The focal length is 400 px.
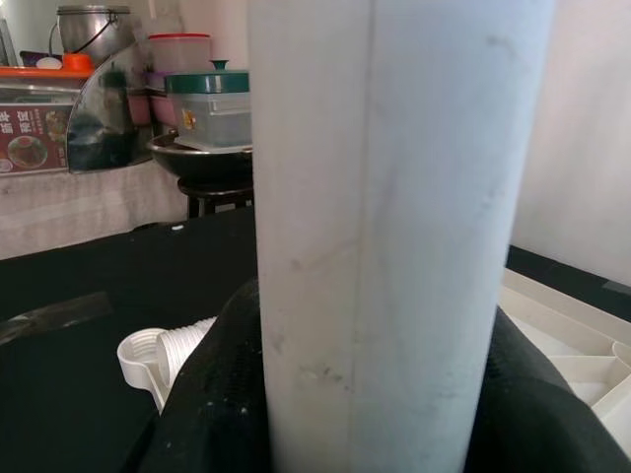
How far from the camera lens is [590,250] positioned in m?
0.64

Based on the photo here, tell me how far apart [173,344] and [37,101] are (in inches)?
35.11

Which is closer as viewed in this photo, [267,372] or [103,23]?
[267,372]

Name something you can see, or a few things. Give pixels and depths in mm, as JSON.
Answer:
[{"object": "steel pot", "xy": [94, 23], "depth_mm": 1138}, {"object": "tube", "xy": [393, 226], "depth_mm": 59}]

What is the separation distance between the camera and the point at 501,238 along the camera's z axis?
0.06 metres

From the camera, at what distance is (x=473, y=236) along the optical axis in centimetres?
6.1

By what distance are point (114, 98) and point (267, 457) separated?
121.7 cm

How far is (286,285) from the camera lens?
0.207 ft

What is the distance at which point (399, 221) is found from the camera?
0.06 meters

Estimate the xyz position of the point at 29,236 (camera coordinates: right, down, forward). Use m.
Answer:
(-0.747, -0.004, 1.023)

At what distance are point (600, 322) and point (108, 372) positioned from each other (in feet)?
2.01

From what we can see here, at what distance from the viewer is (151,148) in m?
0.99

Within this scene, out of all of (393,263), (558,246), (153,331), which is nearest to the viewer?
(393,263)

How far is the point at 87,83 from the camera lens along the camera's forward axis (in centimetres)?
99.8

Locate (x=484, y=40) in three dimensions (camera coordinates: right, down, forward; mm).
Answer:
(22, -26, 51)

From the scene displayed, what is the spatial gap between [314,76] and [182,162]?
3.245 feet

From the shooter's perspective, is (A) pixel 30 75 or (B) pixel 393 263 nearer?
(B) pixel 393 263

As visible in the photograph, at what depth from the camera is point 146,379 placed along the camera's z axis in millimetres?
418
